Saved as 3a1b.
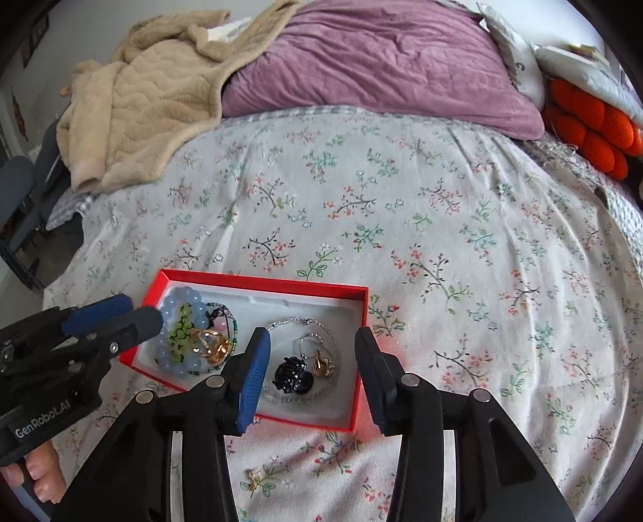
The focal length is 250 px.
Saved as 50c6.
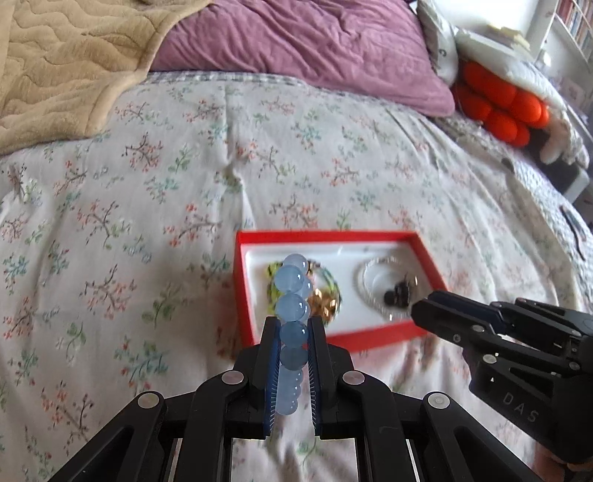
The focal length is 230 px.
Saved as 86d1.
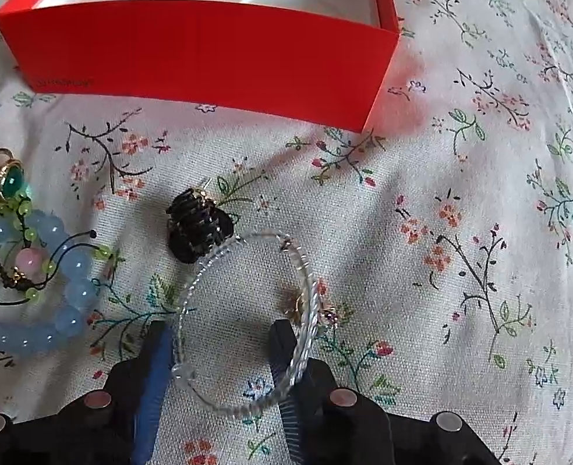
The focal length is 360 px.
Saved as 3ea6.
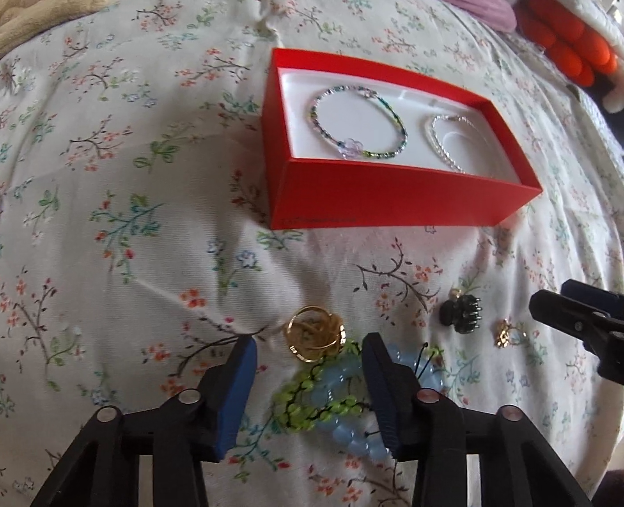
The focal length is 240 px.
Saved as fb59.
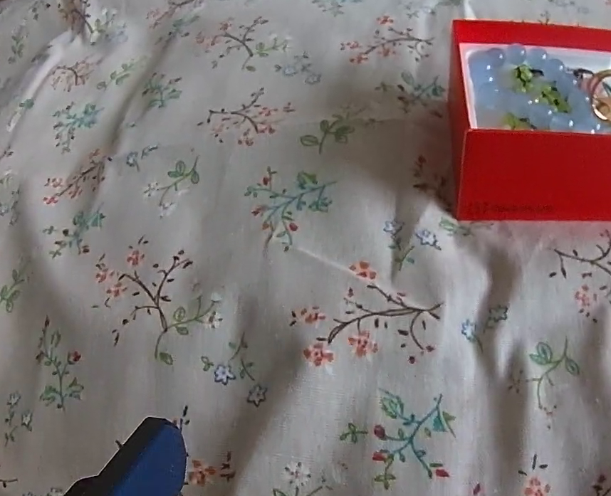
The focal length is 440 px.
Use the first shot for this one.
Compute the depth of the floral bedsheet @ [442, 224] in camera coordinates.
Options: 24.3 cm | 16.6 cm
24.3 cm
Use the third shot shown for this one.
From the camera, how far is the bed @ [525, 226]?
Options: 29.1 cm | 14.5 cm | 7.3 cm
14.5 cm
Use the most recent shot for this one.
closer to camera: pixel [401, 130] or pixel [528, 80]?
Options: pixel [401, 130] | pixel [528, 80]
pixel [528, 80]
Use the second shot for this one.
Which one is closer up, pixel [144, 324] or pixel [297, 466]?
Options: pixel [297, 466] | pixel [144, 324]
pixel [297, 466]
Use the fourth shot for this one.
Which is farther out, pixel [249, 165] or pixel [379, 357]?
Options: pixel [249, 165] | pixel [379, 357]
pixel [249, 165]
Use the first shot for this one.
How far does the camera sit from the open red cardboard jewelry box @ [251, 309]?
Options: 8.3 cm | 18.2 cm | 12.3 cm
18.2 cm
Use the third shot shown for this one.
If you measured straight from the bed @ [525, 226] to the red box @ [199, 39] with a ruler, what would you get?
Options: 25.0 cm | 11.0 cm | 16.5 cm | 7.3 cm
16.5 cm
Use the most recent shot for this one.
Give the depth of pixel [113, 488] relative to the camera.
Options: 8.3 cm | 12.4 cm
8.3 cm
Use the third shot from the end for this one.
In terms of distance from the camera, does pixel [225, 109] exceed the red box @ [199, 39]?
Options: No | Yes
Yes
